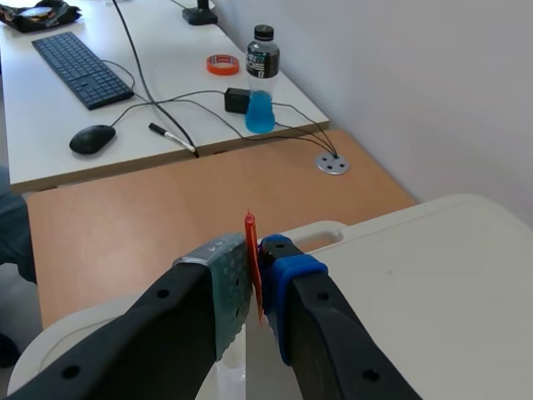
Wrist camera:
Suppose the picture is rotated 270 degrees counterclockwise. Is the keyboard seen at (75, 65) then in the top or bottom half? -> Top.
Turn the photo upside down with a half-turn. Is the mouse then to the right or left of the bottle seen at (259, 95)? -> Right.
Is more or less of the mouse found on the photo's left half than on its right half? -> More.
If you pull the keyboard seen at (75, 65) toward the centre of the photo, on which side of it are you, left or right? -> Right.
